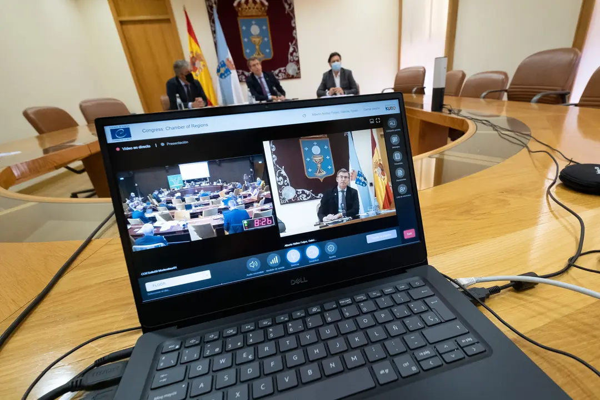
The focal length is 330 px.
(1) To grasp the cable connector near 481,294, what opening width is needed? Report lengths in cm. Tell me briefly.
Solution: I'd estimate 1.7 cm.
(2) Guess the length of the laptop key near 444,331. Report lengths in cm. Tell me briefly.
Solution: 4.0 cm.
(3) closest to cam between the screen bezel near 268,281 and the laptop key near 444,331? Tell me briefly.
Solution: The laptop key is closest.
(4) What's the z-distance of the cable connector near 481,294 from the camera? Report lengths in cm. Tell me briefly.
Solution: Estimated at 35.5 cm.
